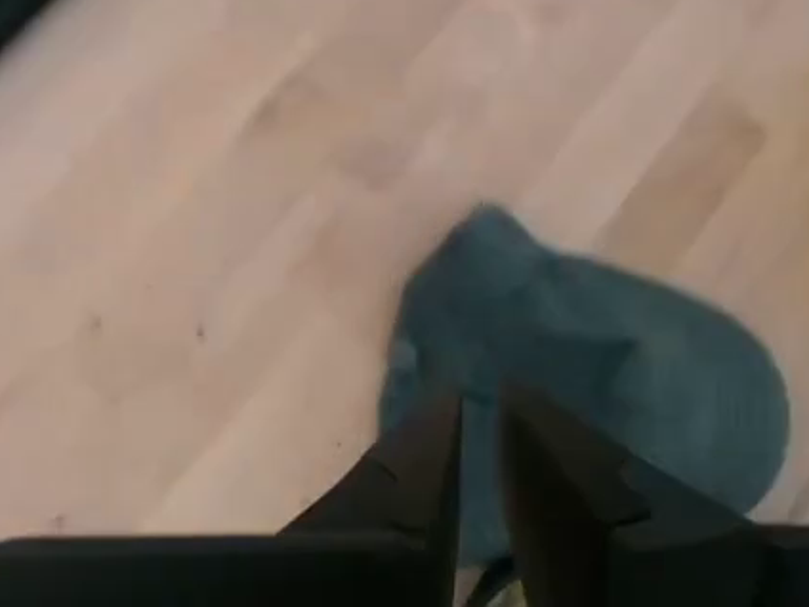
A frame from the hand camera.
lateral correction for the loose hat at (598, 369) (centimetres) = right: 8
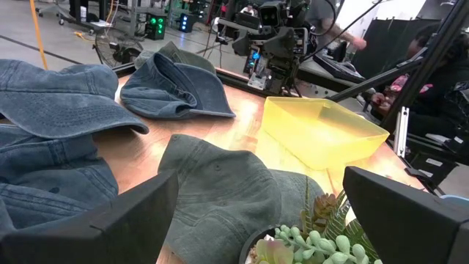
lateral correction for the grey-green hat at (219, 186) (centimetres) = left: 3
